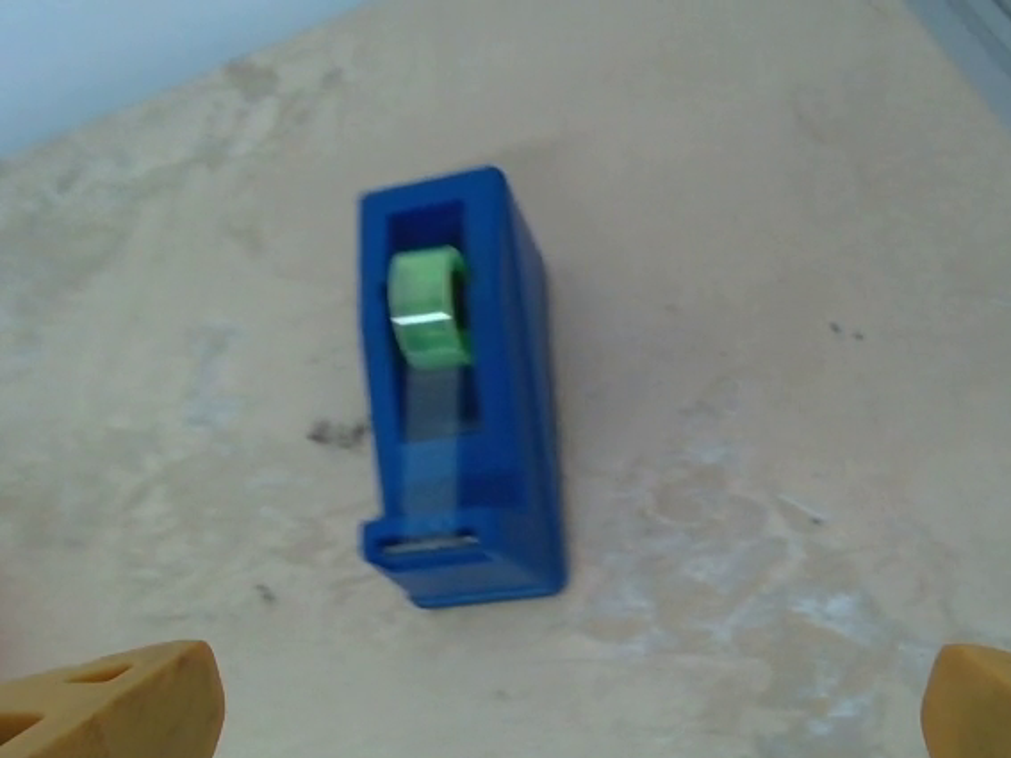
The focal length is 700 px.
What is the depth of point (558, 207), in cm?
33.2
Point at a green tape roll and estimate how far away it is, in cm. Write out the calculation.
Position in the image: (425, 277)
Endpoints: (425, 251), (432, 368)
Apparent size = sqrt((432 - 425)^2 + (368 - 251)^2) = 117 px
Physical size ≈ 4.0 cm
Depth = focal length * physical size / apparent size = 700 * 4.0 / 117 = 23.9 cm
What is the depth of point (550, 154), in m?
0.345
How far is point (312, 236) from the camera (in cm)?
35.6
